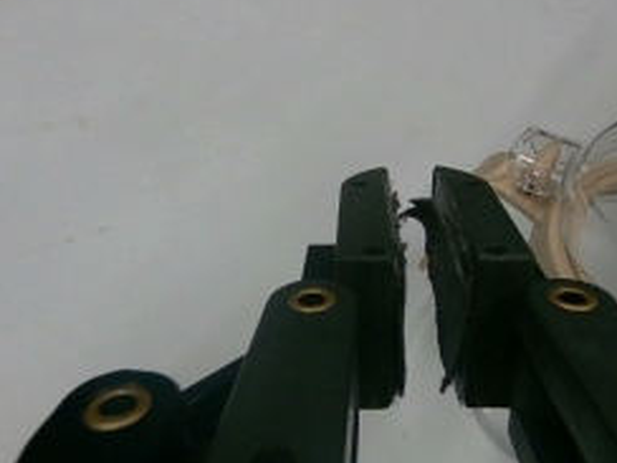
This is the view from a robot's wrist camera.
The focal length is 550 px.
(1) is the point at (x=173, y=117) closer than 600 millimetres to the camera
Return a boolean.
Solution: true
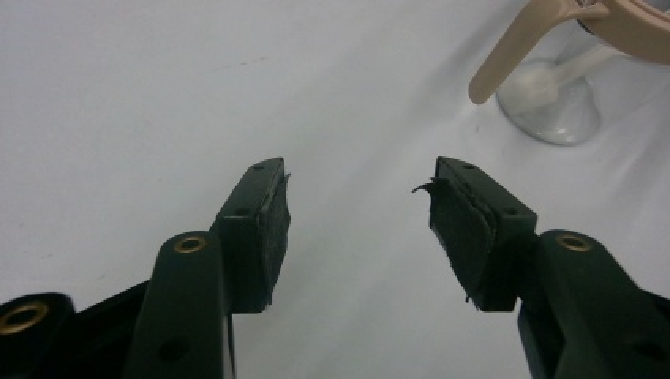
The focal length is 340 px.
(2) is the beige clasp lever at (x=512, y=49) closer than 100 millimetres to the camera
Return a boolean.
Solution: false
